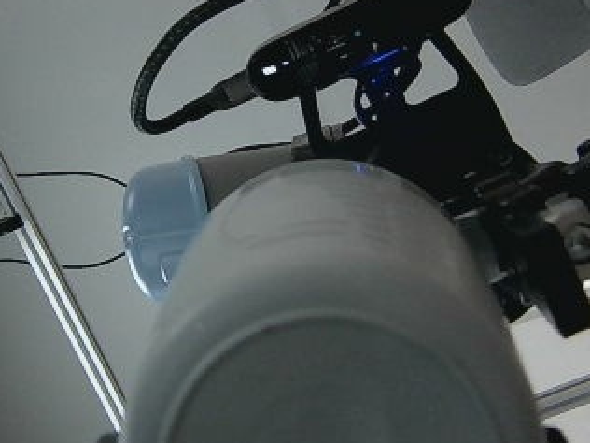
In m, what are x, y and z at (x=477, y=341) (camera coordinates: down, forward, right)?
(0.017, 0.128, 0.026)

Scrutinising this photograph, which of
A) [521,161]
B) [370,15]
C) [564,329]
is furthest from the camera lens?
[370,15]

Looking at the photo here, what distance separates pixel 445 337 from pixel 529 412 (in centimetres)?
1.8

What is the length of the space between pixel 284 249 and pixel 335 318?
0.014 metres

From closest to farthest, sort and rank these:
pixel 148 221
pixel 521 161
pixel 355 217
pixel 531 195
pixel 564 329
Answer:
pixel 355 217, pixel 564 329, pixel 531 195, pixel 521 161, pixel 148 221

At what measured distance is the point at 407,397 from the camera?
0.127 m

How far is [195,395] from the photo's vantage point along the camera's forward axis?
0.414 feet

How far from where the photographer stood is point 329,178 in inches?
6.58

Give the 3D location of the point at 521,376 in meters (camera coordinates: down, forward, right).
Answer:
(0.023, 0.133, 0.034)

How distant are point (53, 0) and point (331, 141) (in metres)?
2.097

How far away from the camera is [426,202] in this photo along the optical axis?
17.4 cm

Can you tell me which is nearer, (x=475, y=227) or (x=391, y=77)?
(x=475, y=227)

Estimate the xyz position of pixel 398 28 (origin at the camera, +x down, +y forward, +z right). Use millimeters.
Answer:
(-69, 306, 37)

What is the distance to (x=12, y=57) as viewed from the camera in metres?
2.349

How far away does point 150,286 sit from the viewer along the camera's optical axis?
438mm

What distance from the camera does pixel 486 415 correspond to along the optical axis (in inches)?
5.04

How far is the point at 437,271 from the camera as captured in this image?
0.134m

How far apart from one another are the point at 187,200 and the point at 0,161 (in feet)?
2.988

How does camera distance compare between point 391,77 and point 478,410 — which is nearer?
point 478,410

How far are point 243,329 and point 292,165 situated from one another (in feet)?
0.219

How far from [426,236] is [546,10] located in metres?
2.062

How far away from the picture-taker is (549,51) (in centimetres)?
205.7

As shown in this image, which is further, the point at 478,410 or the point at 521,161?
the point at 521,161
